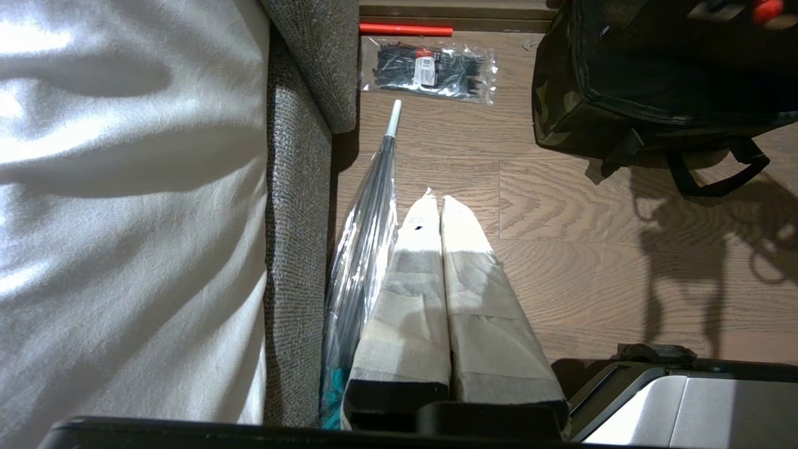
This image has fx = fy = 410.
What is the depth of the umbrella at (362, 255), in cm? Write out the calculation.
Physical span ≈ 42.1 cm
Edge pixels: (319, 410), (395, 139)
Apparent span = √((395 - 319)² + (410 - 139)²) = 281 px
Depth = focal length · physical span / apparent span = 410 · 42.1 / 281 = 61.4 cm
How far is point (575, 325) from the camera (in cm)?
62.8
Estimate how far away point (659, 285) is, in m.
0.63
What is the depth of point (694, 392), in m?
0.36
